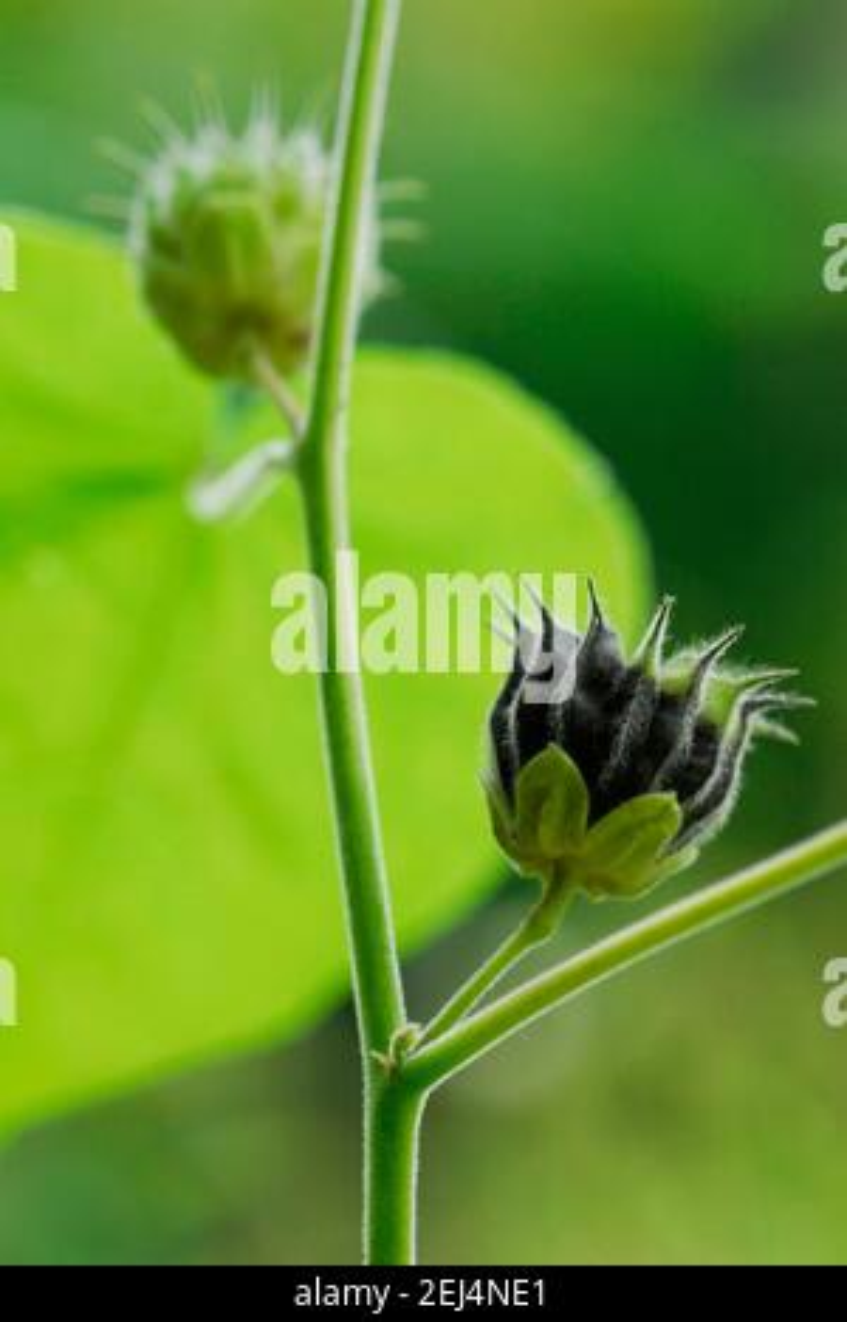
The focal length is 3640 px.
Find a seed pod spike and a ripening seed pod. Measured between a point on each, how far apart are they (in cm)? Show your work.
Seed pod spike: pixel (656, 639), depth ≈ 23.2 cm
Ripening seed pod: pixel (622, 752), depth ≈ 23.2 cm
Offset in the image plane ≈ 0.8 cm
Depth offset = 23.2 - 23.2 = 0.0 cm
Distance = √(offset in the image plane² + depth offset²) = √(0.8² + 0.0²) = 0.8 cm
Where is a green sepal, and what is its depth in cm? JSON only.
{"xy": [543, 814], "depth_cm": 23.3}
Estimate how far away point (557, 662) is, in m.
0.234
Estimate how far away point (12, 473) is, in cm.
34.9
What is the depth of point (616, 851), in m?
0.232
